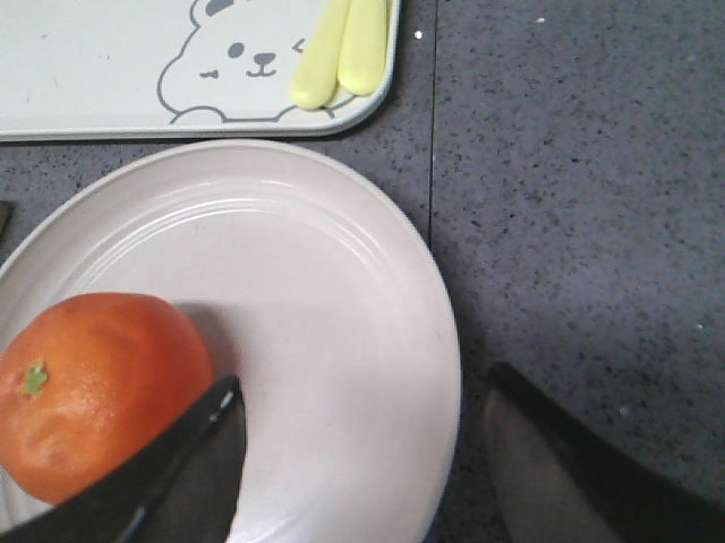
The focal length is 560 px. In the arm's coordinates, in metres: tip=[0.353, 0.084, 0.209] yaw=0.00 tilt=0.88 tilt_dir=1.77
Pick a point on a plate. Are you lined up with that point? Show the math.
Plate: pixel (310, 287)
Spot straight below the gripper: (423, 460)
Offset right in the picture ≈ -0.043 m
Offset up in the picture ≈ 0.070 m
Picture right, in the arm's axes = (cos(yaw), sin(yaw)) = (cos(0.00), sin(0.00)) = (1.000, 0.000)
Picture up, in the arm's axes = (-sin(yaw), cos(yaw)) = (0.000, 1.000)
Move = offset right * picture right + offset up * picture up = -0.043 * (1.000, 0.000) + 0.070 * (0.000, 1.000) = (-0.043, 0.070) m
Goal = tip + move = (0.353, 0.084) + (-0.043, 0.070) = (0.310, 0.154) m
Length of the move = sqrt((-0.043)^2 + 0.070^2) = 0.082 m
Lined up (within 0.02 m)? 0.082 >= 0.02, so no
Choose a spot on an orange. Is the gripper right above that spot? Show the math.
Orange: pixel (107, 367)
Spot straight below the gripper: (423, 460)
Offset right in the picture ≈ -0.089 m
Offset up in the picture ≈ 0.025 m
Picture right, in the arm's axes = (cos(yaw), sin(yaw)) = (cos(0.00), sin(0.00)) = (1.000, 0.000)
Picture up, in the arm's axes = (-sin(yaw), cos(yaw)) = (0.000, 1.000)
Move = offset right * picture right + offset up * picture up = -0.089 * (1.000, 0.000) + 0.025 * (0.000, 1.000) = (-0.089, 0.025) m
Goal = tip + move = (0.353, 0.084) + (-0.089, 0.025) = (0.264, 0.109) m
Length of the move = sqrt((-0.089)^2 + 0.025^2) = 0.092 m
Lined up (within 0.02 m)? 0.092 >= 0.02, so no
